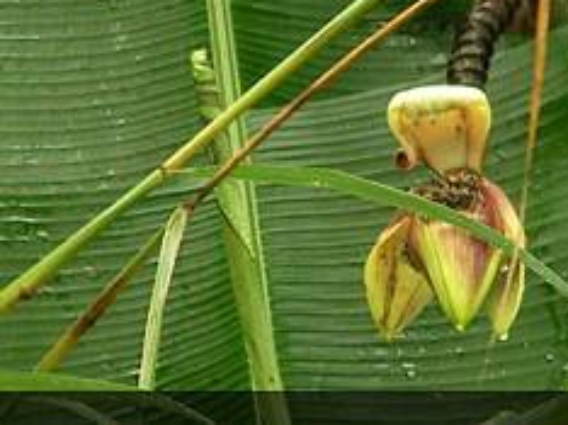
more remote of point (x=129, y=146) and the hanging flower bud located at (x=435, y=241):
Point (x=129, y=146)
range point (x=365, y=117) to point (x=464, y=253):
1.9 feet
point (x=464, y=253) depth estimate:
6.5 feet
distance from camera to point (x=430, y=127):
6.6 feet
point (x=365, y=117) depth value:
8.4 feet
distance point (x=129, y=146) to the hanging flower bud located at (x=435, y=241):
2.0 feet
